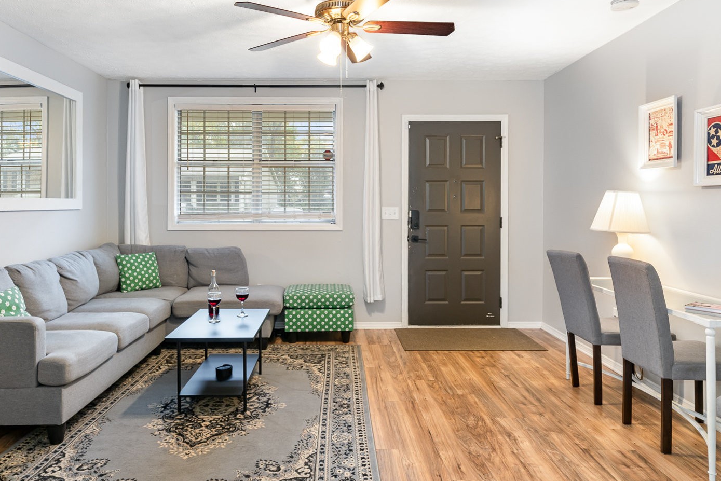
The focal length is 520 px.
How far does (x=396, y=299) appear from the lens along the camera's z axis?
5.34 metres

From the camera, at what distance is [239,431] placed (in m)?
2.88

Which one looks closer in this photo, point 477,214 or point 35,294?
point 35,294

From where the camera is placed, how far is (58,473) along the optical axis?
7.89 ft

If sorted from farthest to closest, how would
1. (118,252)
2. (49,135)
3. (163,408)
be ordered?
(118,252) > (49,135) > (163,408)

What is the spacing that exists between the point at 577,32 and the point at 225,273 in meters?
3.59

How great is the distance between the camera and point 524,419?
3160 millimetres

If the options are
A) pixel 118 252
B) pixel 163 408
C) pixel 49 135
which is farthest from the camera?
pixel 118 252

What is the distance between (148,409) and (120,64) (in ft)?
10.00

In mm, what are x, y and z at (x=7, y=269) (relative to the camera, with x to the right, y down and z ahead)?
(-2276, 185, 3241)

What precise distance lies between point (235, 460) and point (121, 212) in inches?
136

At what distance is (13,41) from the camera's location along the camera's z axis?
3.47 metres

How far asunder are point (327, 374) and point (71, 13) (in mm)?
3036

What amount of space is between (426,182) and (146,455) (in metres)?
3.58

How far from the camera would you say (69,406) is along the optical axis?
2.71 metres

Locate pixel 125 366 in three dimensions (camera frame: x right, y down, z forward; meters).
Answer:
(-1.59, 0.84, 3.46)

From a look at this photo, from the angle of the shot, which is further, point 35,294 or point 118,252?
point 118,252

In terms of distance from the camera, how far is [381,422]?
307 centimetres

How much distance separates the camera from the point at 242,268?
16.4ft

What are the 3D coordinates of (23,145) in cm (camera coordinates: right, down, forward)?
(-243, -69, 358)

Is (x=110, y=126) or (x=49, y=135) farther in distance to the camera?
(x=110, y=126)

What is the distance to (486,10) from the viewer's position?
3.30 m

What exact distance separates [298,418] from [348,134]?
302cm
